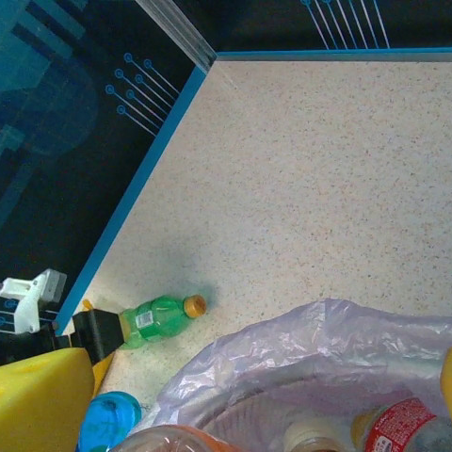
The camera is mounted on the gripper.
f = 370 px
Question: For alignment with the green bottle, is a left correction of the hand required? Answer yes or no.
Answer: yes

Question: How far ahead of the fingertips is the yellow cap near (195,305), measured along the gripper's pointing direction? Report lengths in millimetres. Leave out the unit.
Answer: 338

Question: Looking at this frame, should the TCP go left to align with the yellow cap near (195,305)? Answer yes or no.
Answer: yes

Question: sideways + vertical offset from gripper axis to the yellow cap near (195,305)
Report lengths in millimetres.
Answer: left: 92, down: 244

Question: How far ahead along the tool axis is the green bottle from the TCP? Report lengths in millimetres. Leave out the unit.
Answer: 319

